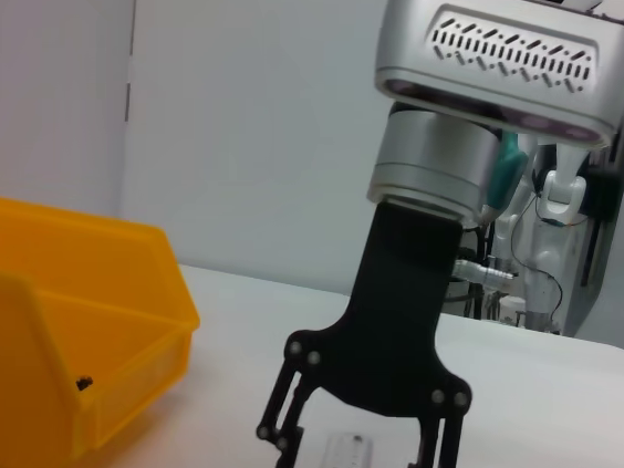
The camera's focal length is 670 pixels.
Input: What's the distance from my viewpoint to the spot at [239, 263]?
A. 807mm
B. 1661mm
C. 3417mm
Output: A
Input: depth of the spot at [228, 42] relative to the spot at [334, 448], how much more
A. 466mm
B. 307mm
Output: B
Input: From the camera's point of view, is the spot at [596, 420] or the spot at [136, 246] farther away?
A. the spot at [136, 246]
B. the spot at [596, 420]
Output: B
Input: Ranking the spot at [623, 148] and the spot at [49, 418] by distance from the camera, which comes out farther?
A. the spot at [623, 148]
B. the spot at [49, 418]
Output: A
